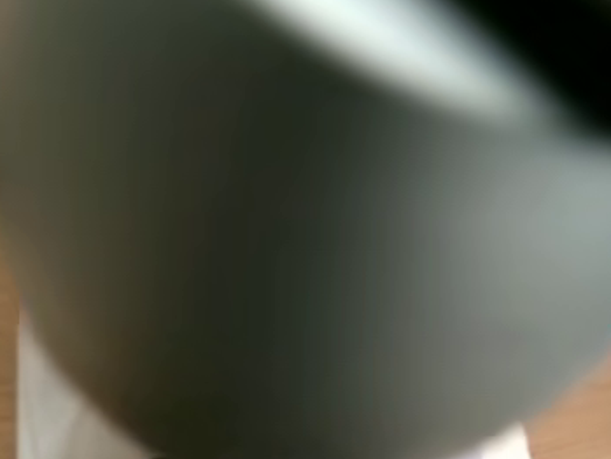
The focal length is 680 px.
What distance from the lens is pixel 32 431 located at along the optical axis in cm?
16.4

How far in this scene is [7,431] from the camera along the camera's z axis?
16.2cm

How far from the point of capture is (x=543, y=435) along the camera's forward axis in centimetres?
26.3

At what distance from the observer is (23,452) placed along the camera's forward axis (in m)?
0.163

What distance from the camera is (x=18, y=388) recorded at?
165 millimetres

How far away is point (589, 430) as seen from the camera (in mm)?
277
